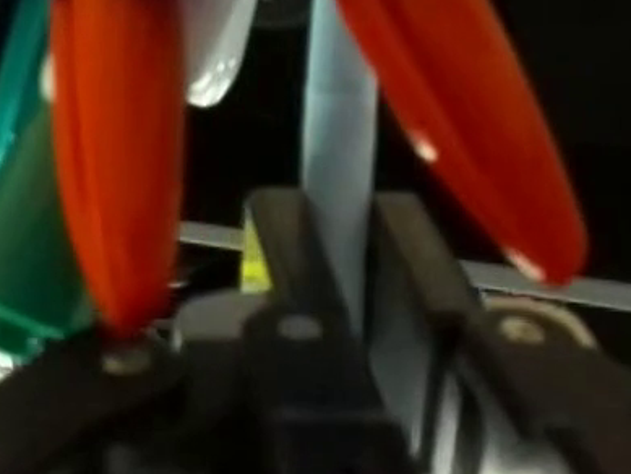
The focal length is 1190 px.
Prompt: What depth would a depth sensor at the camera report for point column 73, row 0?
Response: Roughly 0.117 m

Prompt: distance from camera to point column 325, row 250?
Response: Roughly 0.152 m

Prompt: Which one is more in the foreground, point column 552, row 116 or point column 70, row 17?
Response: Point column 70, row 17

Prompt: Of point column 236, row 323 and point column 539, row 62, which has the smaller depth?
Response: Point column 236, row 323

Prompt: i need the depth for point column 206, row 206
Response: Roughly 1.291 m

Prompt: How far apart are point column 325, row 250 and point column 236, row 323 in real space, point to point?
Response: Roughly 0.019 m

